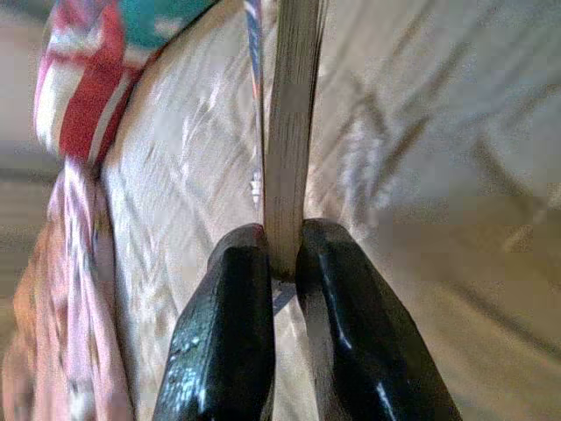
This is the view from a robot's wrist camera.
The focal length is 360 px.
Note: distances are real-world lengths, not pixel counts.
As the crow flies, the point at (533, 249) to the point at (87, 255) is 32.6 inches.
Along the camera's viewing axis, the point at (87, 255) is 31.0 inches out.
Seen from the camera, the point at (25, 363) lies at a depth of 45.0 inches.
Of the point at (128, 338) and the point at (533, 249), the one with the larger depth is the point at (128, 338).
The point at (169, 198) has a depth from the camera of 24.8 inches.
The depth at the point at (223, 32) is 21.8 inches.
The camera is separated from the point at (70, 326) by 31.8 inches.
